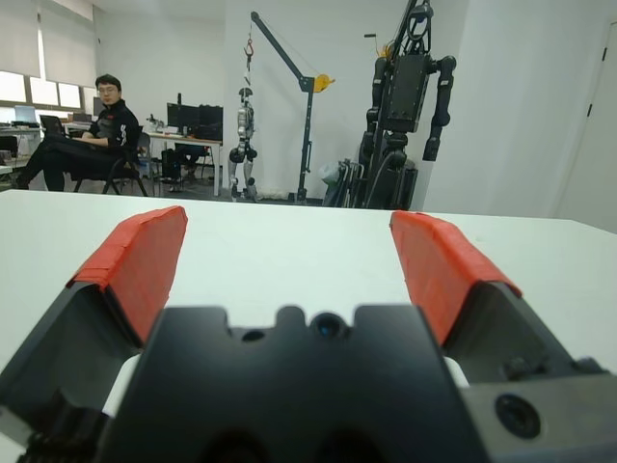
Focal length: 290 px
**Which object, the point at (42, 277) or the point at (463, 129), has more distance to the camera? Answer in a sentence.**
The farther one is the point at (463, 129).

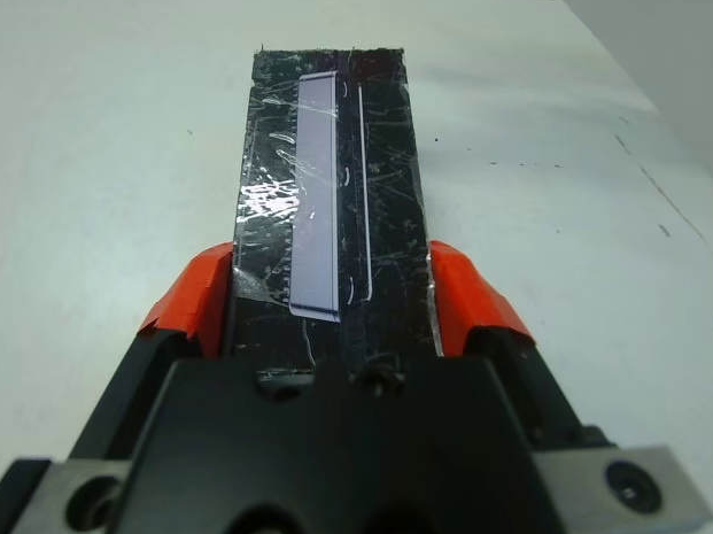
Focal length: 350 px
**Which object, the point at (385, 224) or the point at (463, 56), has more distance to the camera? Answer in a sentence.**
The farther one is the point at (463, 56).

